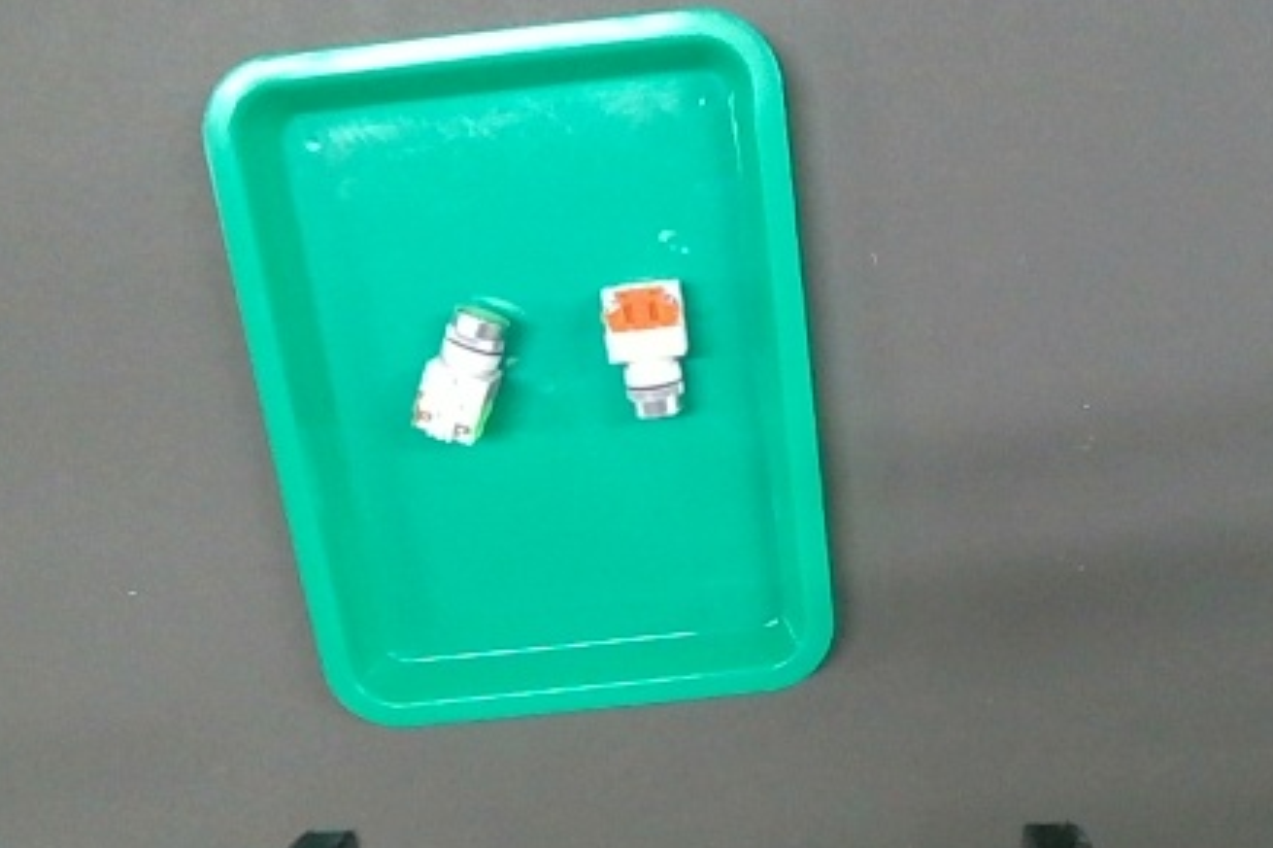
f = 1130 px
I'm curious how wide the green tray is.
0.261 m

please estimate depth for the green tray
0.593 m

